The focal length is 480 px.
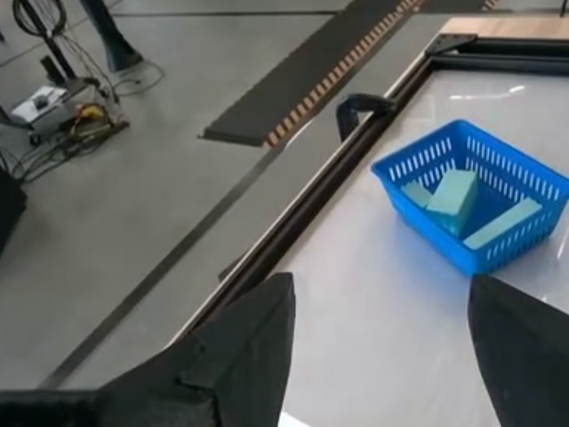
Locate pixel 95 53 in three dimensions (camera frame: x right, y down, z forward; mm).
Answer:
(-1369, -1171, 3658)

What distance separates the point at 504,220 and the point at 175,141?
235.6cm

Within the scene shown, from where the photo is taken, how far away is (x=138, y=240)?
205.3cm

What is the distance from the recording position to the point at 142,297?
1.786 meters

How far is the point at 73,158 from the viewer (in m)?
2.782

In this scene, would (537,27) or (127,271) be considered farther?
(127,271)

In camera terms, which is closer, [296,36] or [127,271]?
[127,271]

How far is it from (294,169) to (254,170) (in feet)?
0.639

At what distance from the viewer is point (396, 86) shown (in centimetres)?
64.3

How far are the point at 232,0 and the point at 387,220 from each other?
4018 mm

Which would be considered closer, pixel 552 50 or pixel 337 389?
pixel 337 389

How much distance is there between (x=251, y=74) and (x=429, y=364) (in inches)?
106.85

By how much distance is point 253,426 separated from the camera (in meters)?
0.075

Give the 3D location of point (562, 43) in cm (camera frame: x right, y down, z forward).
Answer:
(37.9, -23.3, 60.9)

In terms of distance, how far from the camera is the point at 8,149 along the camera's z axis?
3.037 metres

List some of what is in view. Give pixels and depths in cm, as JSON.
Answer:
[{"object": "blue bin", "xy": [531, 173], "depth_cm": 40.2}]

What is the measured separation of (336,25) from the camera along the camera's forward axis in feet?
10.026

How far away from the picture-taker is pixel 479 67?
2.094 ft
